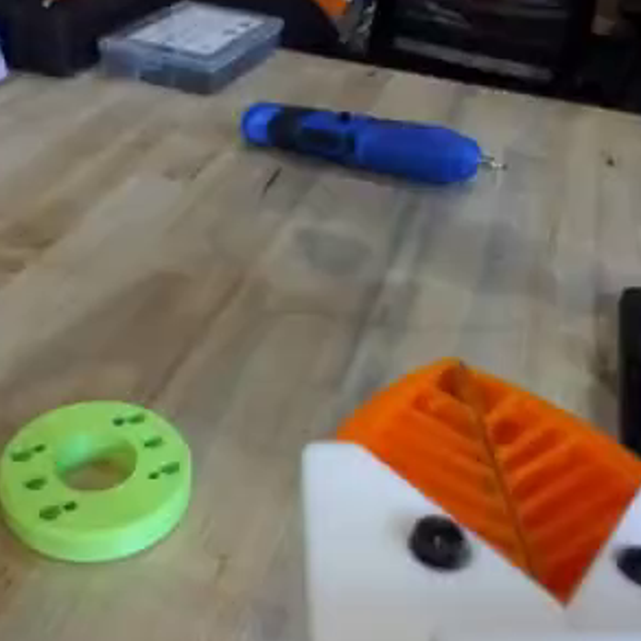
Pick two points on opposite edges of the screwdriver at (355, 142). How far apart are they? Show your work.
Physical span ≈ 20.6 cm
Opposite edges: (242, 123), (479, 163)
Span in pixels = √((479 - 242)² + (163 - 123)²) = 240 px
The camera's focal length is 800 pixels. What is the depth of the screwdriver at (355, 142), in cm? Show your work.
Depth = focal length · physical span / span in pixels = 800 · 20.6 / 240 = 68.7 cm
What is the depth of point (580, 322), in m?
0.52
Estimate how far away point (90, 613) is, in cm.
32.6
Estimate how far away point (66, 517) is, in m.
0.34
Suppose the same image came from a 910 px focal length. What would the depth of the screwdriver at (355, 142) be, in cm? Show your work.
Depth = focal length · physical span / span in pixels = 910 · 20.6 / 240 = 78.1 cm
